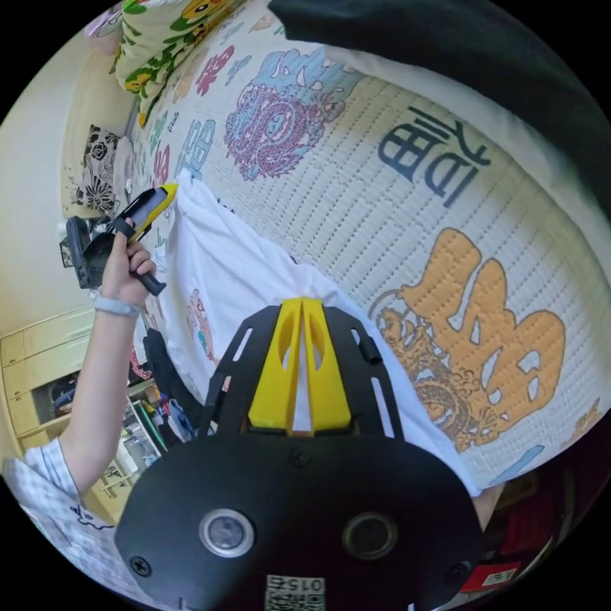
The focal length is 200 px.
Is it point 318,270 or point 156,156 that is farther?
point 156,156

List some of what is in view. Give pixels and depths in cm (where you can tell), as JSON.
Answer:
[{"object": "black garment", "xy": [472, 39]}, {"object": "white t-shirt", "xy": [246, 279], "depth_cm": 19.8}]

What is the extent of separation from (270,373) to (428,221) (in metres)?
0.114

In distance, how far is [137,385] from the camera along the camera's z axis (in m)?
1.507

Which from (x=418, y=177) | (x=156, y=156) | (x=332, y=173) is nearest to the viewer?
(x=418, y=177)

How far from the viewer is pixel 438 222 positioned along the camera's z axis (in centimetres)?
9.1

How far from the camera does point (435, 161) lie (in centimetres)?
8.1

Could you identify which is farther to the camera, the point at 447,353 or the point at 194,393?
the point at 194,393

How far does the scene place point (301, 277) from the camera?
15.6 centimetres

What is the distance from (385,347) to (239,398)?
103 millimetres

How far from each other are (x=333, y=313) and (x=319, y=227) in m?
0.067

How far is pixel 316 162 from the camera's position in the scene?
122 millimetres

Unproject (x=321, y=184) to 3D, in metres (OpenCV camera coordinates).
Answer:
(0.011, -0.085, 0.125)

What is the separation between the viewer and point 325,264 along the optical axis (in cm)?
14.2

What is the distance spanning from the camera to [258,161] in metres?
0.150

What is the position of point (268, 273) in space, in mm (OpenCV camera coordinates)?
(-34, -29, 179)

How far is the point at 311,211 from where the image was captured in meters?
0.136

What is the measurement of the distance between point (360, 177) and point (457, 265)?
0.263 feet
